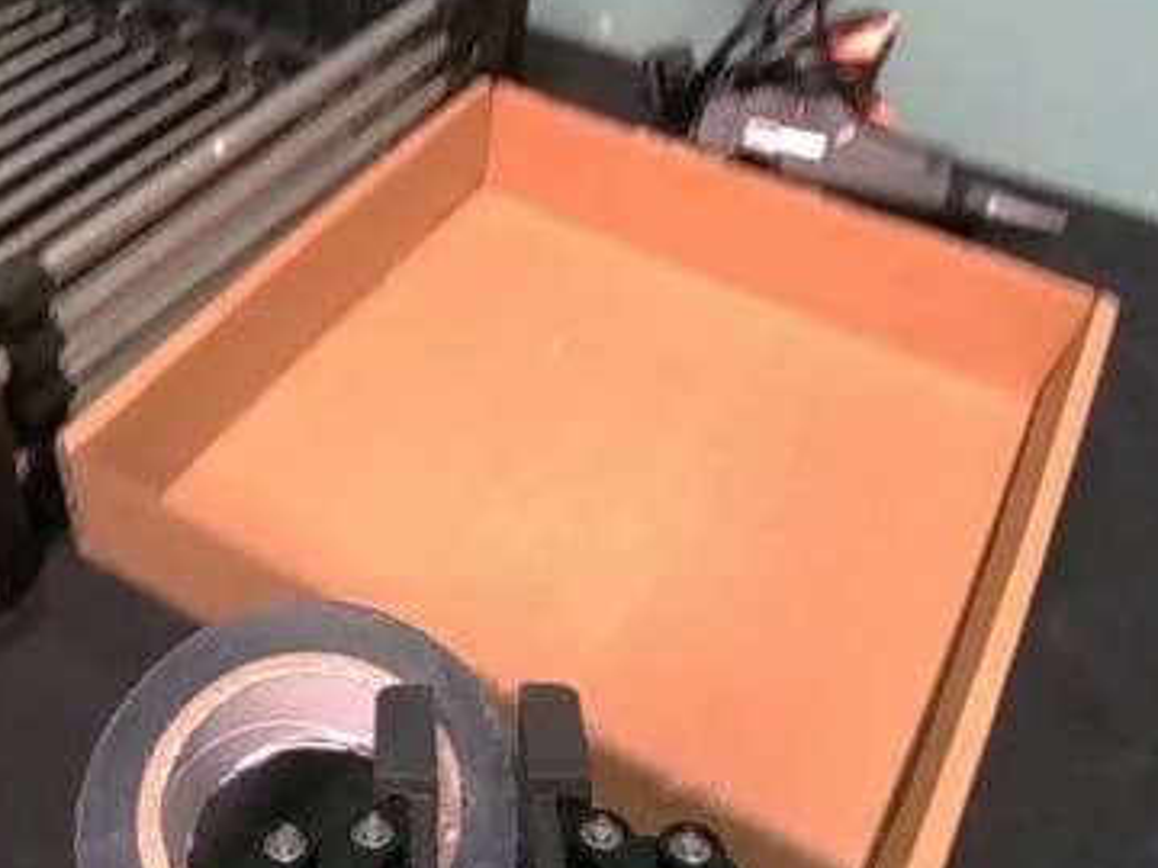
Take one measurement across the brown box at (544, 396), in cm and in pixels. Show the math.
Physical span ≈ 20.1 cm
Edge pixels: (281, 247), (1008, 659)
Span in pixels = √((1008 - 281)² + (659 - 247)²) = 836 px
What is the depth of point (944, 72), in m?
0.452
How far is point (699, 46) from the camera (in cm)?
49.9
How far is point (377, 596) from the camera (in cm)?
30.6
